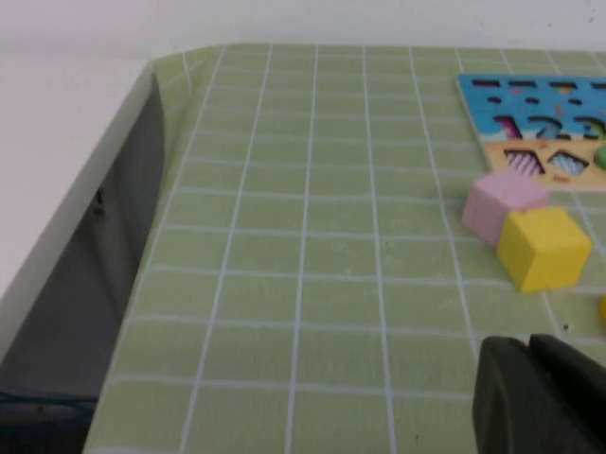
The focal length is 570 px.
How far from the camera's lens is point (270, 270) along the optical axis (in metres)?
0.372

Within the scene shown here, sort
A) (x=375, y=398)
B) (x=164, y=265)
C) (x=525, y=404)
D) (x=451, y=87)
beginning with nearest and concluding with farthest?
(x=525, y=404) < (x=375, y=398) < (x=164, y=265) < (x=451, y=87)

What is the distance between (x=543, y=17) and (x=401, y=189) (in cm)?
35.9

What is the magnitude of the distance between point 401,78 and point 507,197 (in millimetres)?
273

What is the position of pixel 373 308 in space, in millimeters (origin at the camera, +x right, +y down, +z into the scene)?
(41, 46, 346)

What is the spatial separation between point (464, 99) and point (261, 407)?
0.390 meters

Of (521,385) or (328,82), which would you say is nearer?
(521,385)

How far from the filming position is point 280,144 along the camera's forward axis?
19.61 inches

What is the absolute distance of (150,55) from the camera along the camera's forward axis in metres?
0.699

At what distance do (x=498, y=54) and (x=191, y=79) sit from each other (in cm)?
34.8

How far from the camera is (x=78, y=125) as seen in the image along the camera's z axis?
55.9 centimetres

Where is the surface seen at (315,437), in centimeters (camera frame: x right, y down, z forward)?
(0.5, 9.8, 27.7)

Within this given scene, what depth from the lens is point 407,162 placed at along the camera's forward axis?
478 millimetres

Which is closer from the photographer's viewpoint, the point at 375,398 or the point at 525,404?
the point at 525,404

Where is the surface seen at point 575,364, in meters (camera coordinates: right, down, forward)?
(0.046, 0.023, 0.099)

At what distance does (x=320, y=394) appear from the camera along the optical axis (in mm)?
296

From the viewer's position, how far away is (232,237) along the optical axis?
39.8cm

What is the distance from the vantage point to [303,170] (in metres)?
0.465

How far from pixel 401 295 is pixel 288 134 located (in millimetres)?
214

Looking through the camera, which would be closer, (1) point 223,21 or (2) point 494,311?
(2) point 494,311

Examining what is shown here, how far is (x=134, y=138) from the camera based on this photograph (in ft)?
2.360

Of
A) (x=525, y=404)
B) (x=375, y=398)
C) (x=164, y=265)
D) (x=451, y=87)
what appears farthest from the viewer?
(x=451, y=87)

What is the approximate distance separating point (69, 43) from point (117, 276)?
33.3cm
